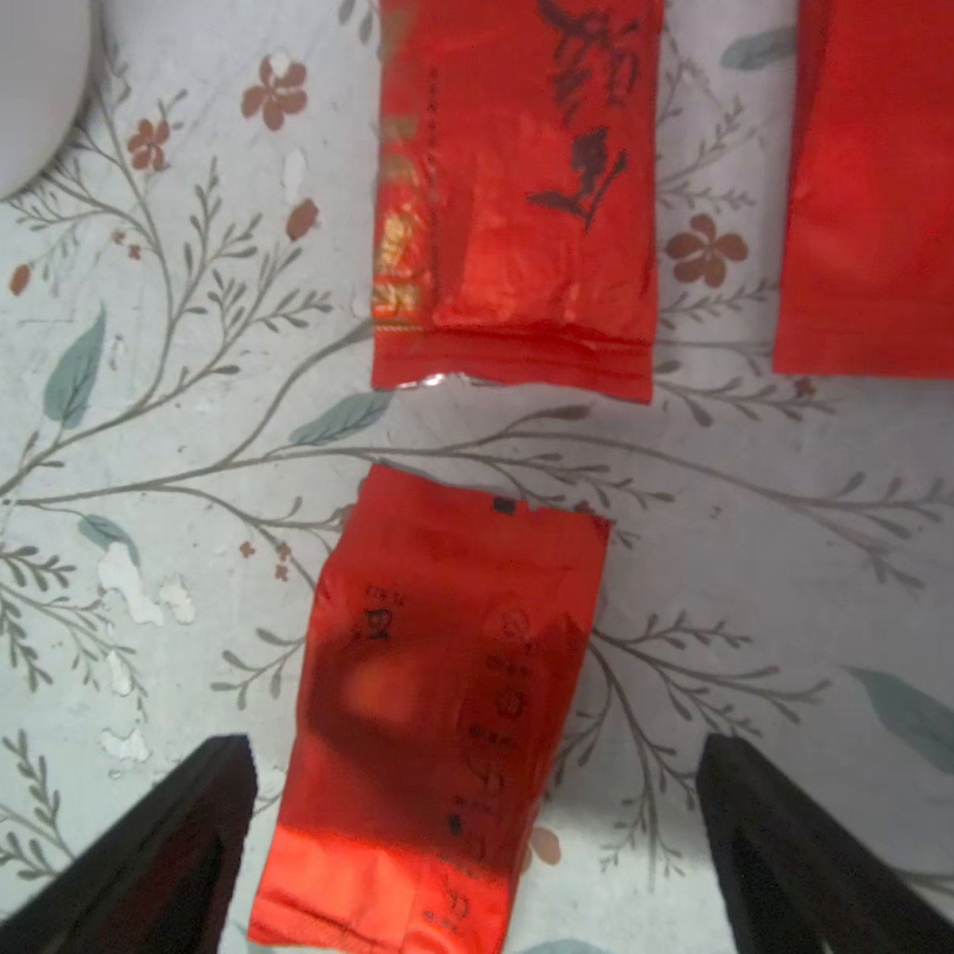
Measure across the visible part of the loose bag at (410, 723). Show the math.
Physical size ≈ 5.4 cm
Edge pixels: (298, 700), (556, 753)
Size in the image = √((556 - 298)² + (753 - 700)²) = 263 px
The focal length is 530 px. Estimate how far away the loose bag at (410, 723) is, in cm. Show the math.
Depth = focal length · physical size / size in the image = 530 · 5.4 / 263 = 10.9 cm
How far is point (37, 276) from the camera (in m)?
0.14
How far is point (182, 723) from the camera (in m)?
0.14
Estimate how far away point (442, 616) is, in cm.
10.4
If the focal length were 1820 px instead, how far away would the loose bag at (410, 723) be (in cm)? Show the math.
Depth = focal length · physical size / size in the image = 1820 · 5.4 / 263 = 37.4 cm
